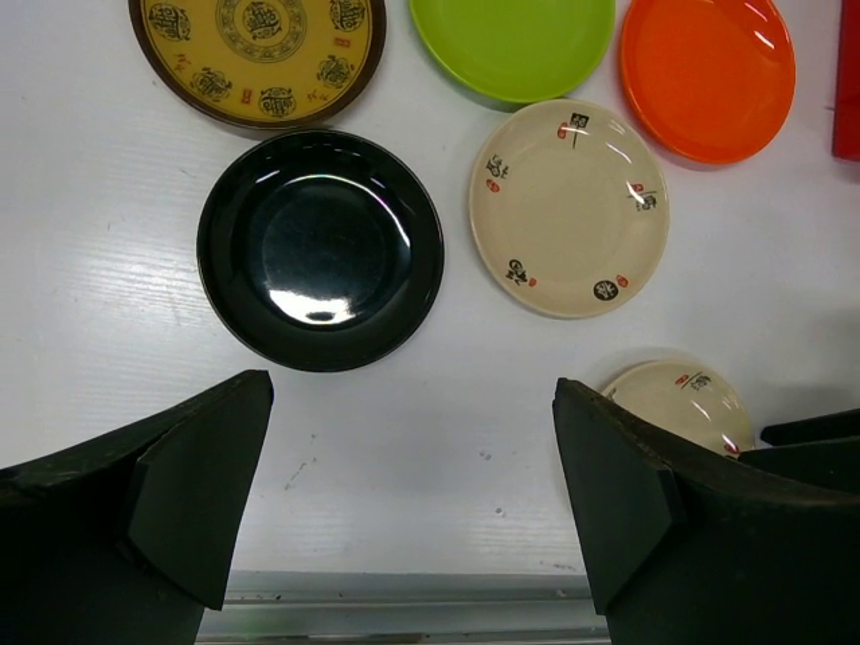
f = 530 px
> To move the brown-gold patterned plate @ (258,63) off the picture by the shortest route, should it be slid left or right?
left
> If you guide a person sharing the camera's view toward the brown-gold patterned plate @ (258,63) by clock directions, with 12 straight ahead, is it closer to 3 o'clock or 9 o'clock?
9 o'clock
